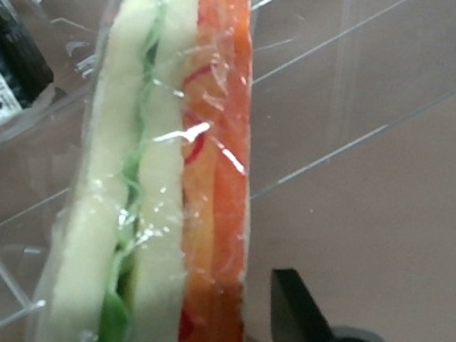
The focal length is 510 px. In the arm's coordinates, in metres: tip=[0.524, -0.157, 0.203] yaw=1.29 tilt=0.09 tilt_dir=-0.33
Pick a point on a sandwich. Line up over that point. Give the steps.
Sandwich: pixel (156, 221)
Spot straight below the gripper: (129, 275)
Gap right in the picture: about 0.009 m
Gap up in the picture: about 0.024 m
Picture right, in the arm's axes = (cos(yaw), sin(yaw)) = (cos(1.29), sin(1.29)) = (0.277, 0.961)
Picture up, in the arm's axes = (-sin(yaw), cos(yaw)) = (-0.961, 0.277)
Move = gap right * picture right + gap up * picture up = 0.009 * (0.277, 0.961) + 0.024 * (-0.961, 0.277) = (-0.021, 0.015) m
Goal = tip + move = (0.524, -0.157) + (-0.021, 0.015) = (0.503, -0.142) m
Distance to move = sqrt((-0.021)^2 + 0.015^2) = 0.026 m
Lined up before the move (within 0.02 m)? 0.026 >= 0.02, so no
